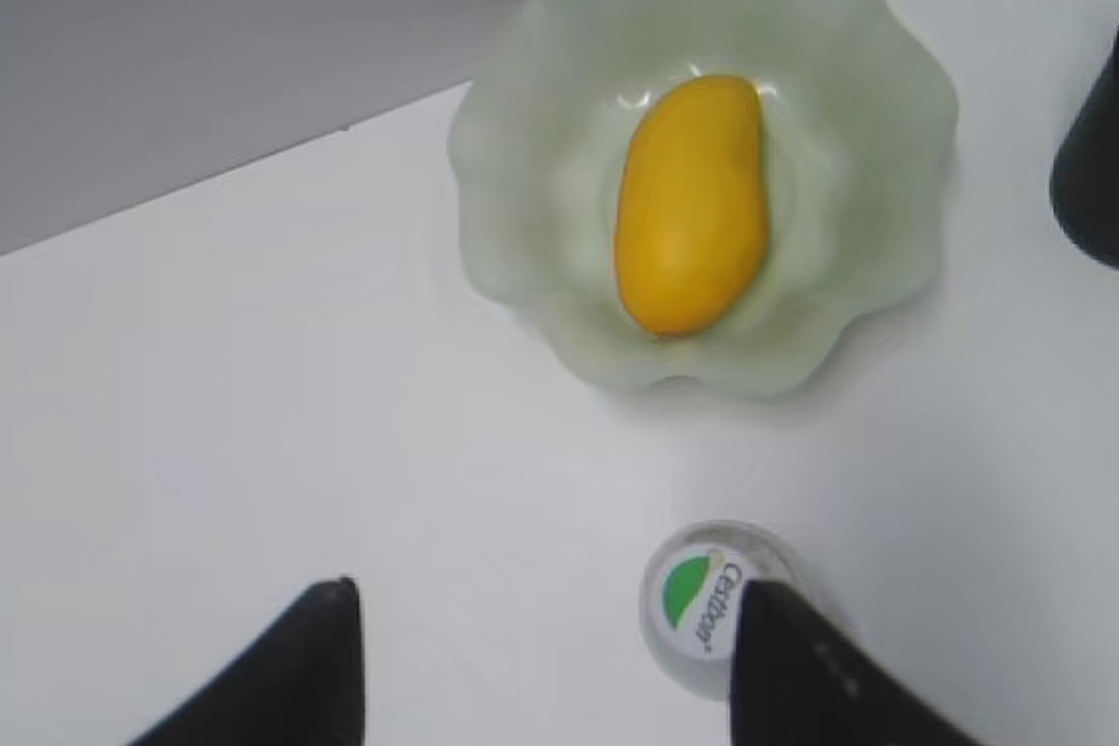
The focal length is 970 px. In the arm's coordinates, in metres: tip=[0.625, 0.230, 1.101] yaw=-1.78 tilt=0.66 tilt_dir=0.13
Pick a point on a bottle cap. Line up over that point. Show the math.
Bottle cap: at (705, 606)
Going straight down, the gripper lands at: (669, 643)
Gap right in the picture ≈ 0.010 m
Gap up in the picture ≈ 0.009 m
Picture right, in the arm's axes = (cos(yaw), sin(yaw)) = (cos(-1.78), sin(-1.78)) = (-0.208, -0.978)
Picture up, in the arm's axes = (-sin(yaw), cos(yaw)) = (0.978, -0.208)
Move = gap right × picture right + gap up × picture up = 0.010 × (-0.208, -0.978) + 0.009 × (0.978, -0.208) = (0.007, -0.012) m
New position = tip + move = (0.625, 0.230) + (0.007, -0.012) = (0.632, 0.218) m
Length of the move = √(0.007² + (-0.012)²) = 0.014 m
Lined up already (within 0.02 m)? 0.014 < 0.02, so yes
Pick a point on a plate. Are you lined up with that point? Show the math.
Plate: at (522, 169)
Going straight down, the gripper lands at: (669, 643)
Gap right in the picture ≈ -0.077 m
Gap up in the picture ≈ 0.216 m
Picture right, in the arm's axes = (cos(yaw), sin(yaw)) = (cos(-1.78), sin(-1.78)) = (-0.208, -0.978)
Picture up, in the arm's axes = (-sin(yaw), cos(yaw)) = (0.978, -0.208)
Move = gap right × picture right + gap up × picture up = -0.077 × (-0.208, -0.978) + 0.216 × (0.978, -0.208) = (0.227, 0.030) m
New position = tip + move = (0.625, 0.230) + (0.227, 0.030) = (0.852, 0.260) m
Length of the move = √(0.227² + 0.030²) = 0.229 m
Lined up (within 0.02 m)? 0.229 ≥ 0.02, so no
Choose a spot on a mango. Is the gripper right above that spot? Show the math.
Mango: at (691, 195)
Going straight down, the gripper lands at: (669, 643)
Gap right in the picture ≈ 0.002 m
Gap up in the picture ≈ 0.183 m
Picture right, in the arm's axes = (cos(yaw), sin(yaw)) = (cos(-1.78), sin(-1.78)) = (-0.208, -0.978)
Picture up, in the arm's axes = (-sin(yaw), cos(yaw)) = (0.978, -0.208)
Move = gap right × picture right + gap up × picture up = 0.002 × (-0.208, -0.978) + 0.183 × (0.978, -0.208) = (0.179, -0.040) m
New position = tip + move = (0.625, 0.230) + (0.179, -0.040) = (0.804, 0.190) m
Length of the move = √(0.179² + (-0.040)²) = 0.183 m
Lined up (within 0.02 m)? 0.183 ≥ 0.02, so no
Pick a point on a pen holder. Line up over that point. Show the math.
Pen holder: at (1118, 147)
Going straight down, the gripper lands at: (669, 643)
Gap right in the picture ≈ 0.154 m
Gap up in the picture ≈ 0.174 m
Picture right, in the arm's axes = (cos(yaw), sin(yaw)) = (cos(-1.78), sin(-1.78)) = (-0.208, -0.978)
Picture up, in the arm's axes = (-sin(yaw), cos(yaw)) = (0.978, -0.208)
Move = gap right × picture right + gap up × picture up = 0.154 × (-0.208, -0.978) + 0.174 × (0.978, -0.208) = (0.138, -0.187) m
New position = tip + move = (0.625, 0.230) + (0.138, -0.187) = (0.763, 0.043) m
Length of the move = √(0.138² + (-0.187)²) = 0.232 m
Lined up already (within 0.02 m)? 0.232 ≥ 0.02, so no
